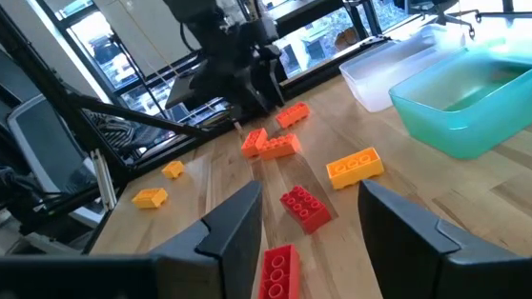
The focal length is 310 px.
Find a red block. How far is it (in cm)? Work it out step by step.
Position in the image: (303, 206)
Edges: (294, 218), (316, 199)
Apparent span = √((316 − 294)² + (218 − 199)²) = 29 px
Physical span ≈ 3.4 cm
Distance from the camera = focal length × physical span / apparent span = 310 × 3.4 / 29 = 36.3 cm
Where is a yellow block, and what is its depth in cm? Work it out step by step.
Position in the image: (151, 197)
Edges: (133, 198), (166, 198)
Apparent span = 166 − 133 = 33 px
Physical span ≈ 6.3 cm
Distance from the camera = focal length × physical span / apparent span = 310 × 6.3 / 33 = 59.2 cm
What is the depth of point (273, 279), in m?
0.28
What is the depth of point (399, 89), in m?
0.41
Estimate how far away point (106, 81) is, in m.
3.38
